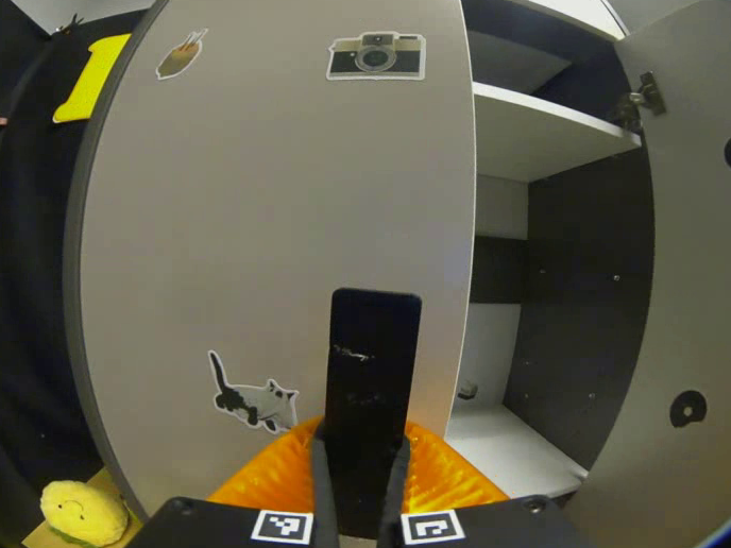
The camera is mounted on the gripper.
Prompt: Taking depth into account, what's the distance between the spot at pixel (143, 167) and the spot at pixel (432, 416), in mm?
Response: 236 mm.

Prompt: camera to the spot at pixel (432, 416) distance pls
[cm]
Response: 15.8 cm.

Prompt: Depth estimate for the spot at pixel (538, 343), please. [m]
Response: 0.466 m.

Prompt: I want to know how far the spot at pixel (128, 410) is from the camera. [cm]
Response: 17.8 cm.

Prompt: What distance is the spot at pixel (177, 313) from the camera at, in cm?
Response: 17.6 cm.

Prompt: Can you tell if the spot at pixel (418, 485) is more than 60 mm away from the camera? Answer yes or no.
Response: Yes.

